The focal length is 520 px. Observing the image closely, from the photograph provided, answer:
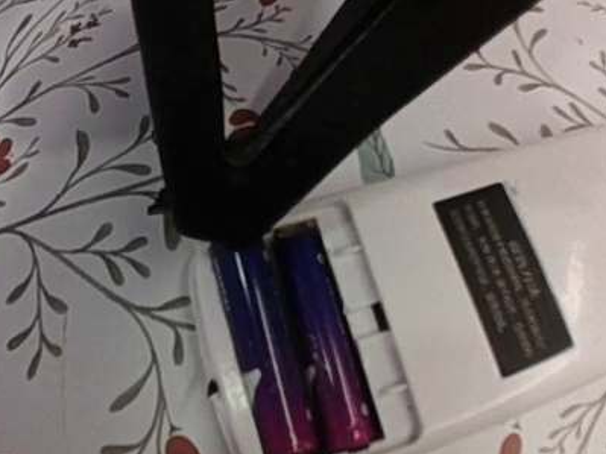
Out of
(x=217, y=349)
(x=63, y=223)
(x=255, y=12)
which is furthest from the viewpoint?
(x=255, y=12)

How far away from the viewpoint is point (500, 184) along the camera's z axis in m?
0.101

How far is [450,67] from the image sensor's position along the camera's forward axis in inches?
2.70

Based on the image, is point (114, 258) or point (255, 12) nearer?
point (114, 258)

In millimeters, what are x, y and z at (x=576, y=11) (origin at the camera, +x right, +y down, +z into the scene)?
(95, -74, 151)

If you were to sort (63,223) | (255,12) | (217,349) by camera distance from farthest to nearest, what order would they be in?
(255,12) > (63,223) > (217,349)

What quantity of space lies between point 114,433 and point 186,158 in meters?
0.062

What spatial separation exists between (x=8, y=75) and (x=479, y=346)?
0.465ft

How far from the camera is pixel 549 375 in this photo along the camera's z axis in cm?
8.9

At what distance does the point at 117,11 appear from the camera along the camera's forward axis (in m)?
0.140

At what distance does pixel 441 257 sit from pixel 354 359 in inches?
0.99

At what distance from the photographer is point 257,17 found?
14.0 centimetres

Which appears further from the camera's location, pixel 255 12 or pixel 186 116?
pixel 255 12

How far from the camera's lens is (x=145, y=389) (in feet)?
0.336

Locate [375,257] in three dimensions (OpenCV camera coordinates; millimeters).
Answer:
(14, 6, 97)

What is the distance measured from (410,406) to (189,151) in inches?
2.29

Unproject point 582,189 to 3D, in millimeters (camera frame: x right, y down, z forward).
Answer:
(61, -8, 101)

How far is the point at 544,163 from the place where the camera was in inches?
4.07

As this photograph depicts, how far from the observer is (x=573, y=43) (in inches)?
5.72

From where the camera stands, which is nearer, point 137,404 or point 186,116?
point 186,116

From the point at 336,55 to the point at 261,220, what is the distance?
0.031 m

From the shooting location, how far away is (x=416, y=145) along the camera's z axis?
0.127m
